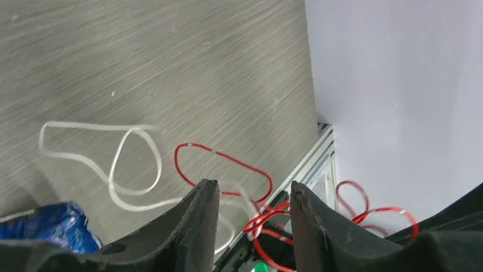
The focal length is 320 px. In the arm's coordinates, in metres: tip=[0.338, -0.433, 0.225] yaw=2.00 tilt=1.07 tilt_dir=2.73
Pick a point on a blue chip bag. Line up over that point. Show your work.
Blue chip bag: at (58, 224)
Spot straight below the gripper: (55, 132)
Offset right in the image ~ -0.025 m
Offset up in the image ~ -0.059 m
Image right, in the arm's axes = (cos(yaw), sin(yaw)) = (cos(2.00), sin(2.00)) = (-0.416, 0.909)
Image up, in the arm's axes = (-sin(yaw), cos(yaw)) = (-0.909, -0.416)
Move = offset right * image right + offset up * image up = -0.025 * (-0.416, 0.909) + (-0.059) * (-0.909, -0.416) = (0.064, 0.002) m
Target = tip + move = (0.338, -0.433) + (0.064, 0.002) = (0.402, -0.431) m
Distance to move = sqrt(0.064**2 + 0.002**2) = 0.064 m
Lined up before the move (within 0.02 m)? 0.064 >= 0.02, so no
